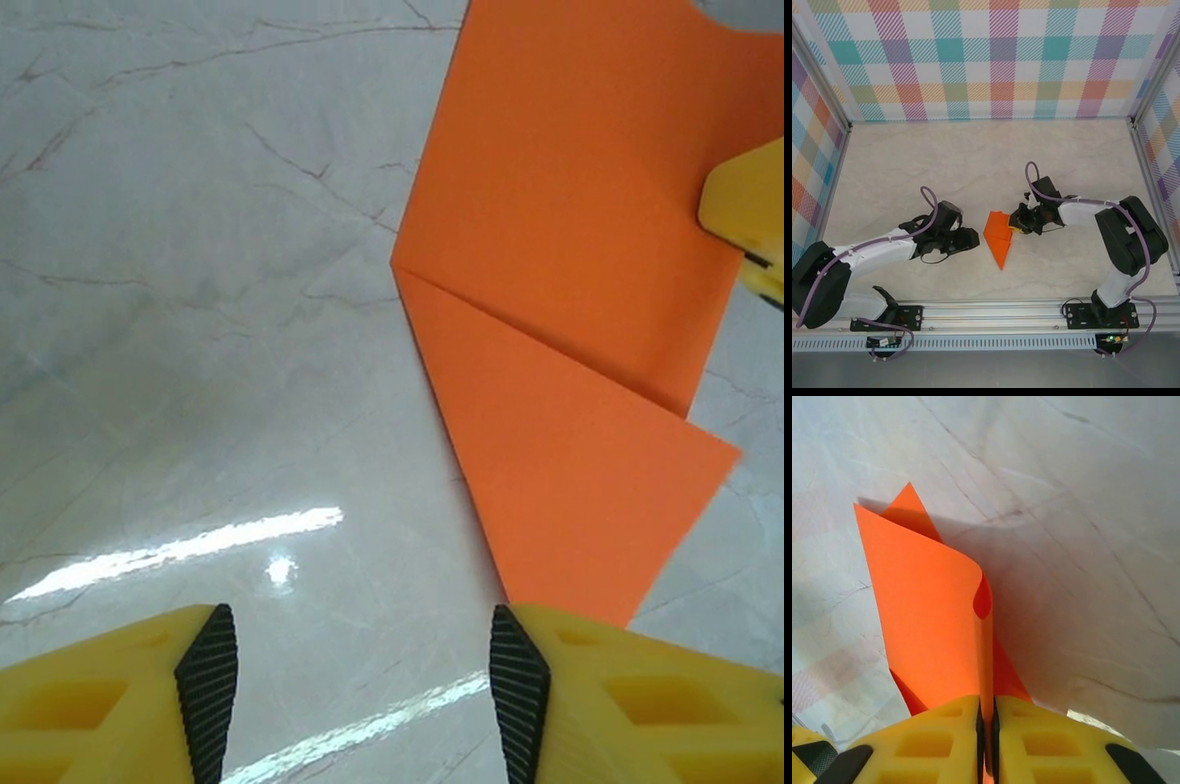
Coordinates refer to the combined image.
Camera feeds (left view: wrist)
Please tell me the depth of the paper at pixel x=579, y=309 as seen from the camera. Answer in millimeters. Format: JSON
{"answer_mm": 167}
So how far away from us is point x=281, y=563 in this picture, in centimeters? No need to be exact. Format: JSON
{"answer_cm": 13}
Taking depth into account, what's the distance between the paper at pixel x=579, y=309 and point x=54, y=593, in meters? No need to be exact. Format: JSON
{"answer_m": 0.13}
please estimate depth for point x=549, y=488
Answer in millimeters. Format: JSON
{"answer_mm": 171}
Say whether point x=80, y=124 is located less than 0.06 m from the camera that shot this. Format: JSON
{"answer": false}
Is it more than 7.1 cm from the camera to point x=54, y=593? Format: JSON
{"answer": true}
